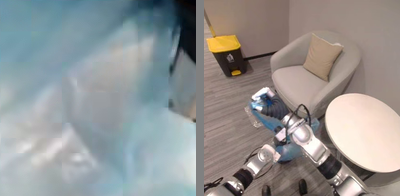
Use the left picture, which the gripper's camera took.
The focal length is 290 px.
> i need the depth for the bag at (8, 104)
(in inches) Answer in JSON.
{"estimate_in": 6.1}
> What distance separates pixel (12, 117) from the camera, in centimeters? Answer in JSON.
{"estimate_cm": 15.5}
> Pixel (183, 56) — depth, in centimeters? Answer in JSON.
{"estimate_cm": 6.2}
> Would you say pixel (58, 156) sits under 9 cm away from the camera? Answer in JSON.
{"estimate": false}
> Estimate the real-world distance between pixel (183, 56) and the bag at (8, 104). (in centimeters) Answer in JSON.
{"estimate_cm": 11.3}
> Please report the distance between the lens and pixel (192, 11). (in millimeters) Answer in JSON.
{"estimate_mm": 48}
